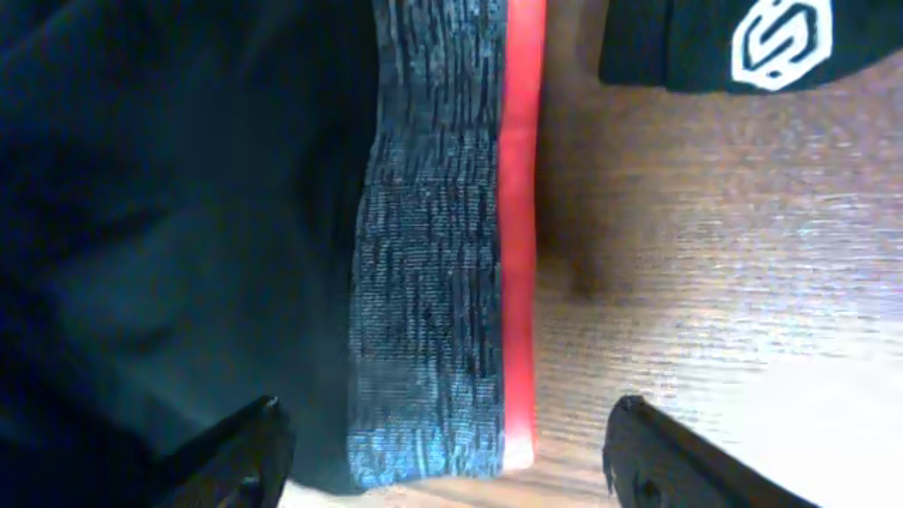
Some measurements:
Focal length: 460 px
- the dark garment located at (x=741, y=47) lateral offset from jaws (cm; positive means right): 6.1
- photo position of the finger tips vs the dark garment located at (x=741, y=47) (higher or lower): lower
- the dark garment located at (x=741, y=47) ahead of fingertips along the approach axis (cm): 3.2
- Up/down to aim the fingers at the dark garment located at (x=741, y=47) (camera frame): up
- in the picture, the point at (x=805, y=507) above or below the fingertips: below
